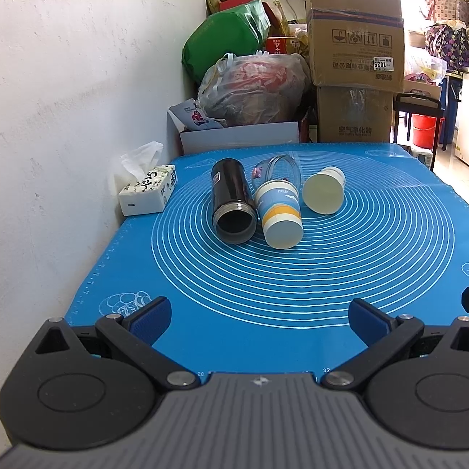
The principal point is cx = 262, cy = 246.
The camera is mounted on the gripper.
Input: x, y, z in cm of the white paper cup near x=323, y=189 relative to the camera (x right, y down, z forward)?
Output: (9.8, -7.5, 41.9)
